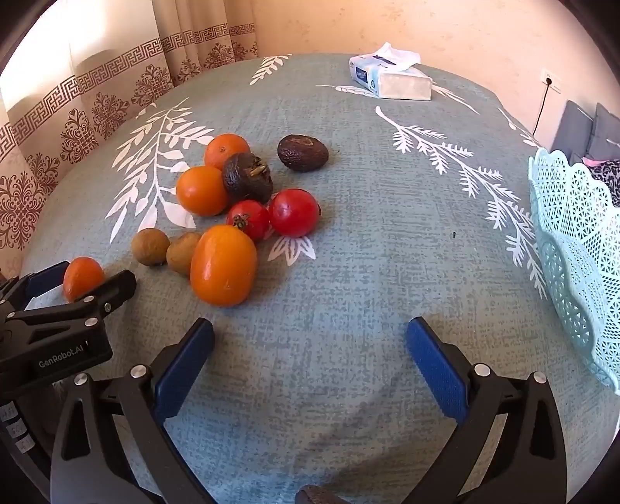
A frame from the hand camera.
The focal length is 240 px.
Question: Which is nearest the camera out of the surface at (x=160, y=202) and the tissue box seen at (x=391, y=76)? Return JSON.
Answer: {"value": "surface at (x=160, y=202)"}

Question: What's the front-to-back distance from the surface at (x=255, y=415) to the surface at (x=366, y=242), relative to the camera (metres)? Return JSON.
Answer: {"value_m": 0.05}

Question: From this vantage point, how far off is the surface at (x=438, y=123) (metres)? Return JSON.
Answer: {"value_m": 0.23}

